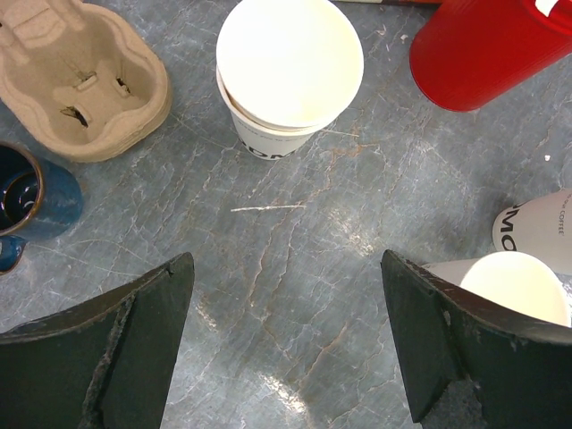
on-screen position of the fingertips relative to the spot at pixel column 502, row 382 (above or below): above
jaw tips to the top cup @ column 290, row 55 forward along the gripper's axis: 135 mm
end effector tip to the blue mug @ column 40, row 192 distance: 179 mm
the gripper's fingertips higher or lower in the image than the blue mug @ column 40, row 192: lower
